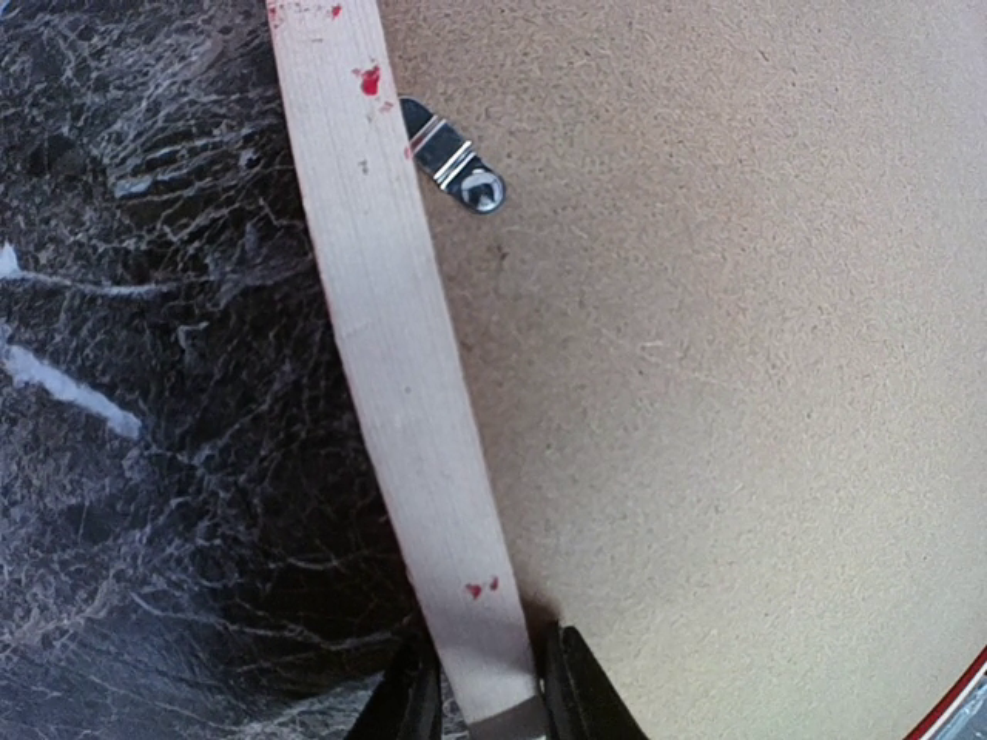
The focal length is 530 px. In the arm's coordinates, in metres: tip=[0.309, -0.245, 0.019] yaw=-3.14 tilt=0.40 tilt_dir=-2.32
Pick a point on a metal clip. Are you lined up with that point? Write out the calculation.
Metal clip: pixel (451, 161)
Spot straight below the gripper: (492, 652)
Offset right in the picture ≈ -0.005 m
Offset up in the picture ≈ 0.090 m
Picture right, in the arm's axes = (cos(yaw), sin(yaw)) = (cos(-3.14), sin(-3.14)) = (-1.000, -0.002)
Picture up, in the arm's axes = (-sin(yaw), cos(yaw)) = (0.002, -1.000)
Move = offset right × picture right + offset up × picture up = -0.005 × (-1.000, -0.002) + 0.090 × (0.002, -1.000) = (0.005, -0.090) m
Goal = tip + move = (0.309, -0.245) + (0.005, -0.090) = (0.314, -0.335) m
Distance to move = √(0.005² + (-0.090)²) = 0.090 m
Lined up (within 0.02 m)? 0.090 ≥ 0.02, so no
